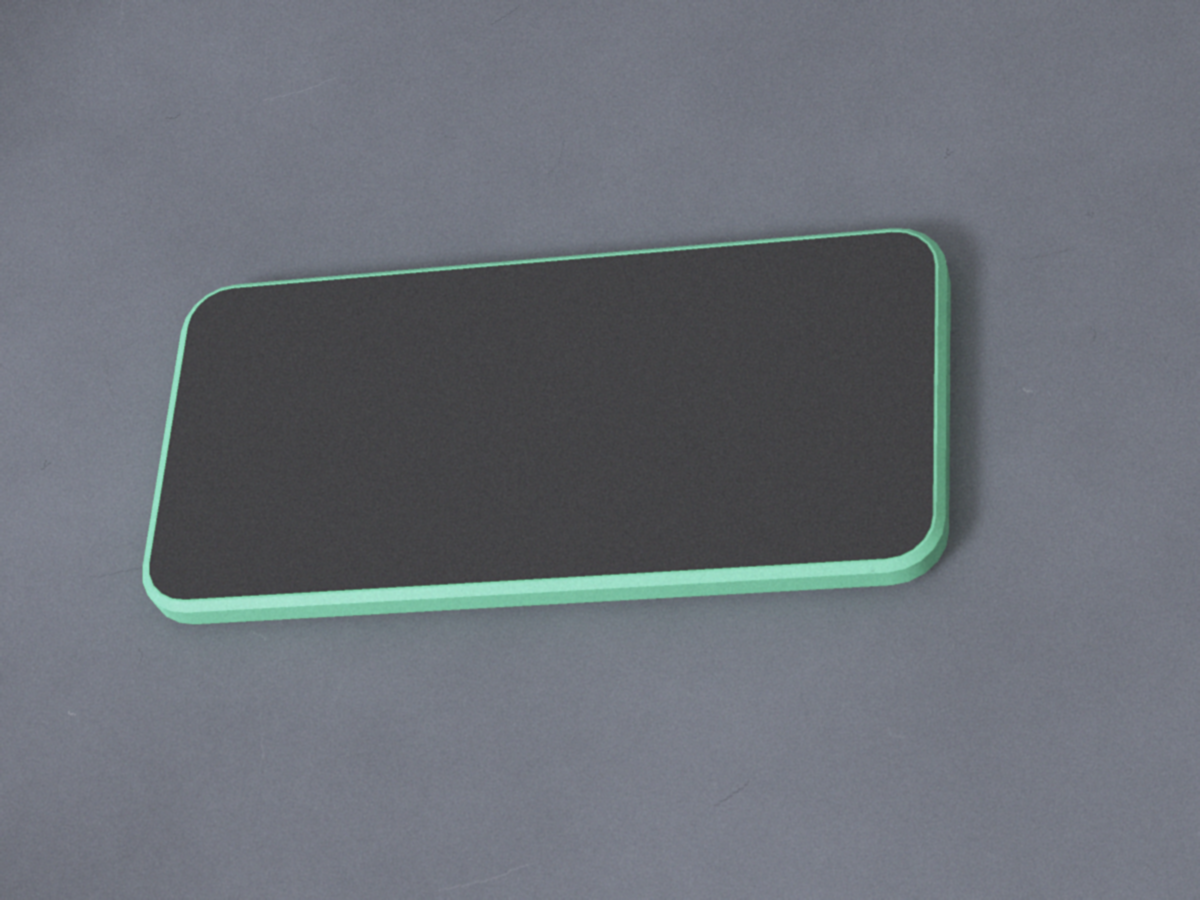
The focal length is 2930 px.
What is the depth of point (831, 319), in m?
0.574
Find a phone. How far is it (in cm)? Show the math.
Position in the image: (559, 431)
Opposite edges: (162, 447), (949, 403)
Span in the image = √((949 - 162)² + (447 - 403)²) = 788 px
Real span ≈ 16.1 cm
Depth = focal length · real span / span in the image = 2930 · 16.1 / 788 = 59.9 cm
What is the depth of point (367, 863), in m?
0.547
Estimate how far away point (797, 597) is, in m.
0.554
